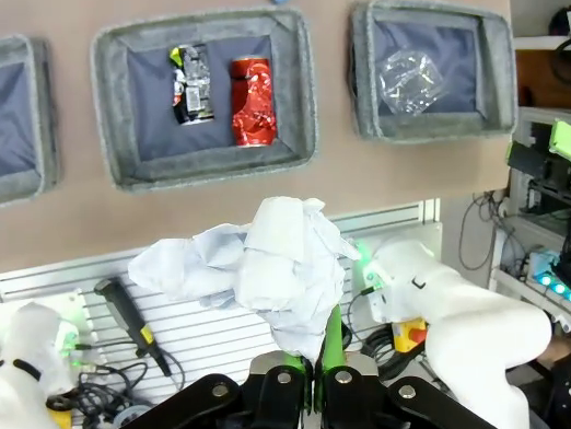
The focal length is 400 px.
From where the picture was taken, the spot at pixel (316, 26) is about 56 centimeters away.
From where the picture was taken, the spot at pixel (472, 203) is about 188 centimeters away.
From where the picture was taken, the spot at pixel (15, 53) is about 44 centimeters away.
